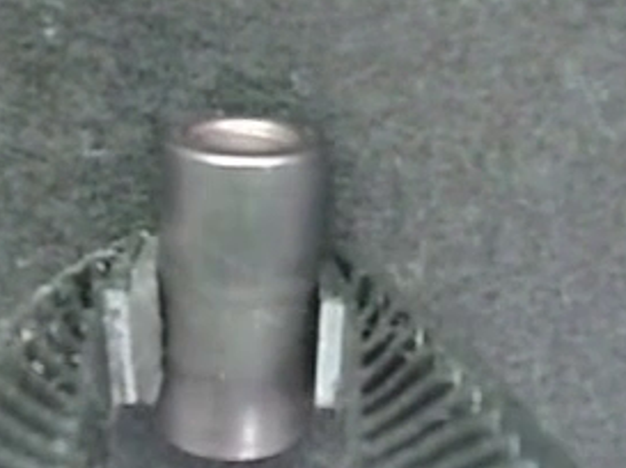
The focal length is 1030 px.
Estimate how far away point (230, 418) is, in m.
0.113
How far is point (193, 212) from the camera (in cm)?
10.7
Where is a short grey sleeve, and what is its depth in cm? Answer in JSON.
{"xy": [244, 244], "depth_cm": 10.7}
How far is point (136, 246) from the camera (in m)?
0.121
